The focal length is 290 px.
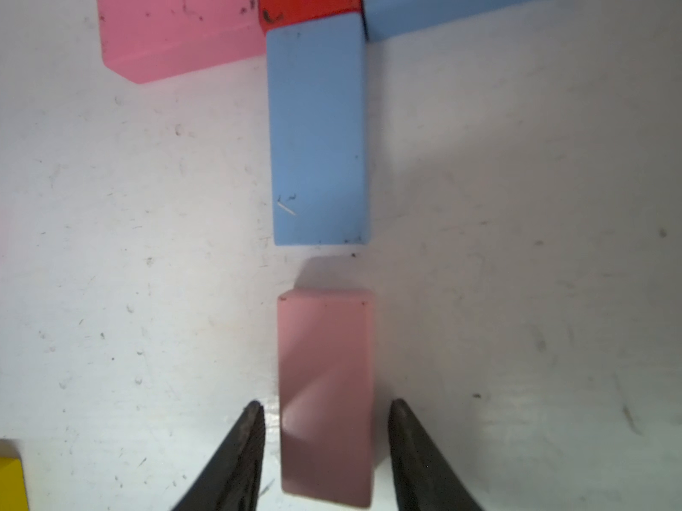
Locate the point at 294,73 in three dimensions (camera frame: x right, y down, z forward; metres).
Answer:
(-0.014, -0.050, 0.083)

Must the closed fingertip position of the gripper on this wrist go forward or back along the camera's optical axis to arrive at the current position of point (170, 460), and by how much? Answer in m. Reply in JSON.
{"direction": "forward", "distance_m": 0.023}

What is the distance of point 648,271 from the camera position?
3.31 inches

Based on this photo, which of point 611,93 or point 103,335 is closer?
point 611,93

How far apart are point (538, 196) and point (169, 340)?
0.140 m

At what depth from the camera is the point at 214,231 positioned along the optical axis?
0.352 ft

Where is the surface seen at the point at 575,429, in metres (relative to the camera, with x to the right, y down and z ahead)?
(0.069, 0.048, 0.090)

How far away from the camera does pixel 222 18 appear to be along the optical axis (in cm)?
8.6

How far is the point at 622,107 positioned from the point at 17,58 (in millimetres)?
230

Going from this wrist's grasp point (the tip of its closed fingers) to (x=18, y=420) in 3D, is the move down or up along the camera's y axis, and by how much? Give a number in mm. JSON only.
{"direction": "down", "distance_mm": 26}

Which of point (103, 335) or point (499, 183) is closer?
point (499, 183)

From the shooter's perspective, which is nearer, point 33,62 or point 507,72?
point 507,72

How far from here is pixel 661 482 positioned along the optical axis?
0.285ft

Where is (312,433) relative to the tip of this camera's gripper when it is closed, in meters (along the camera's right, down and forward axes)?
(-0.004, -0.002, -0.013)

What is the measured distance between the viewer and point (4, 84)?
122mm

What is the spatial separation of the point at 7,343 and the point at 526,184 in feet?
0.754

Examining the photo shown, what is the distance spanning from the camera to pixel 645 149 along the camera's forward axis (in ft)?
0.270

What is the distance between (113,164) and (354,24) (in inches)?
4.21

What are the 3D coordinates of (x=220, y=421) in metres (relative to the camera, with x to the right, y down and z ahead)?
(-0.048, 0.062, 0.113)

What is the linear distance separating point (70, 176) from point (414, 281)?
149 millimetres

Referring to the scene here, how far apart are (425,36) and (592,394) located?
0.112 meters

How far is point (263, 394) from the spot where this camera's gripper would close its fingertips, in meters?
0.028

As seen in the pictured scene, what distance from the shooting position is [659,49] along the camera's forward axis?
0.080 meters

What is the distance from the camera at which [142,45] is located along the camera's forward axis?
0.301 ft

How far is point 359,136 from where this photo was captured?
8.1 centimetres
